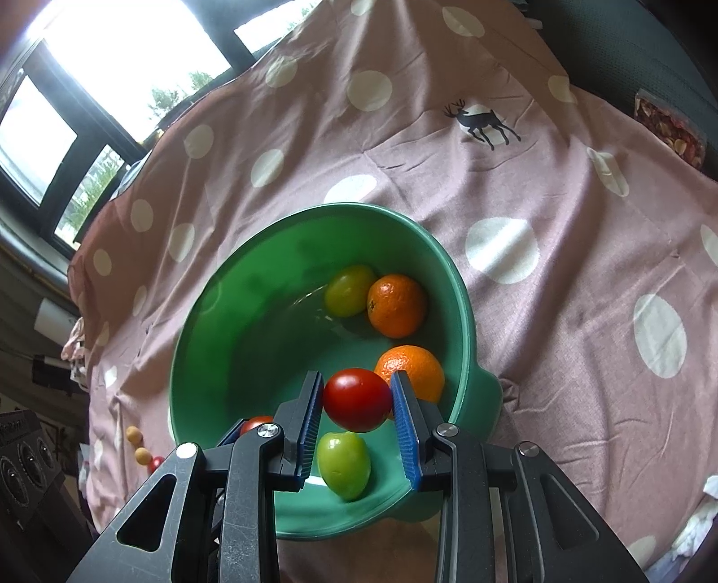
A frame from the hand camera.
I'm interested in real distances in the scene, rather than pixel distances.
As the crow flies, pixel (475, 446) to pixel (549, 421) is 4 inches.
In the real scene, pixel (480, 279) and pixel (421, 344) are separated by 3 inches, point to point.
Pixel (475, 446) has a depth from the camera of 3 inches.
